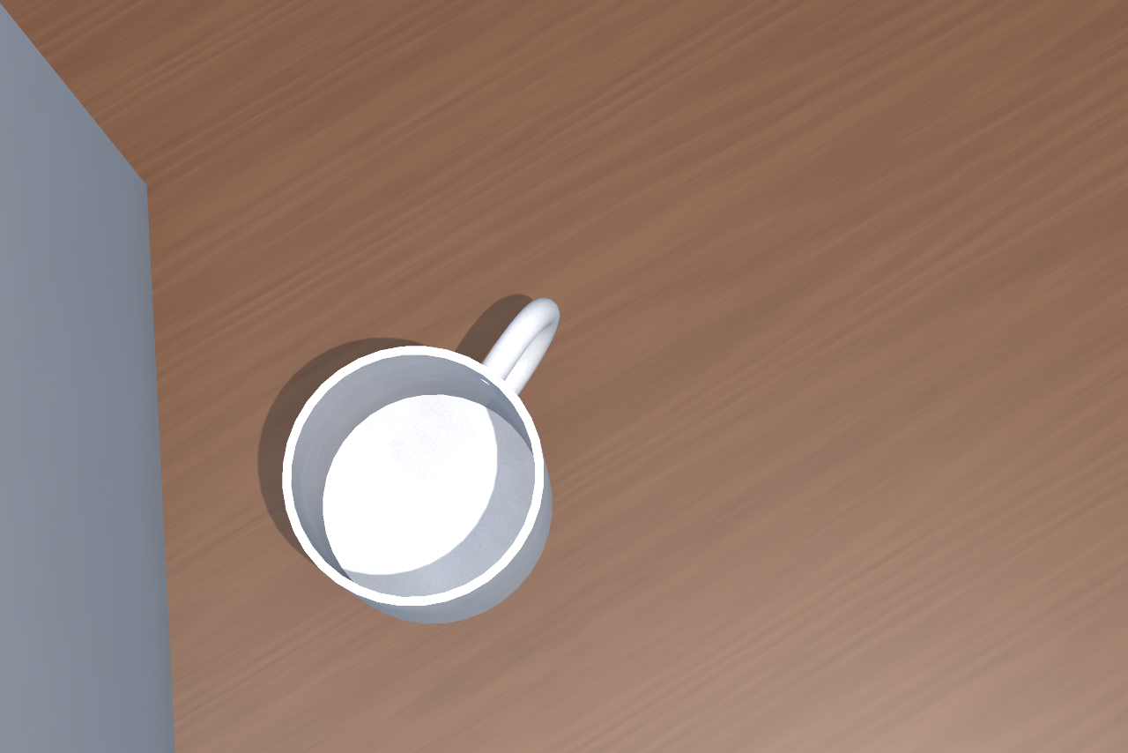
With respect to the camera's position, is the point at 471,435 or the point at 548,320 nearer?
the point at 548,320

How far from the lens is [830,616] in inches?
30.77

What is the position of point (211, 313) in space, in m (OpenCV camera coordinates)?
(-0.132, -0.024, 0.809)

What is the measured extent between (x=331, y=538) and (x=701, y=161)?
19.8 centimetres

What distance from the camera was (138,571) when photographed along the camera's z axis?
2.446 feet

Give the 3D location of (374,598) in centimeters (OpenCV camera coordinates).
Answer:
(-6.2, 7.3, 70.8)

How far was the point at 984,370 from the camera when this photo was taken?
2.614ft

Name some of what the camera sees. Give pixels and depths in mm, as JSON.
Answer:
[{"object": "mug", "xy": [426, 475], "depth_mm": 791}]

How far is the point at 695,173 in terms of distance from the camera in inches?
32.05

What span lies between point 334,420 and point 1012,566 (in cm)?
25.1

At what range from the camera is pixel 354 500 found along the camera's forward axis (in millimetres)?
790

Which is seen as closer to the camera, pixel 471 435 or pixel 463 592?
pixel 463 592

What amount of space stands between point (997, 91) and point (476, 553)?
0.26m

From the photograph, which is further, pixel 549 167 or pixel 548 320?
pixel 549 167

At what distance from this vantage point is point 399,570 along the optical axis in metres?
0.79

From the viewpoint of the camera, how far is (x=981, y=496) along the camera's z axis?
78.8 cm

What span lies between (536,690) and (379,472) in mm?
98

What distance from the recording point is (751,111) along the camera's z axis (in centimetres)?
81.8
